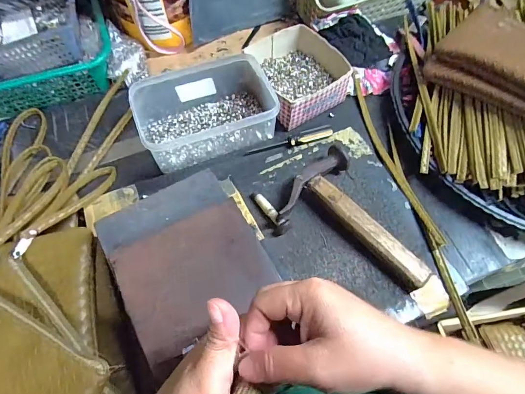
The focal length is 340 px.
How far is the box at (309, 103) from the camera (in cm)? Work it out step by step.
Endpoints: (278, 30), (321, 113)
Actual size ≈ 15.3 cm
Apparent size = √((321 − 278)² + (113 − 30)²) = 93 px
Distance = focal length × actual size / apparent size = 340 × 15.3 / 93 = 55.9 cm
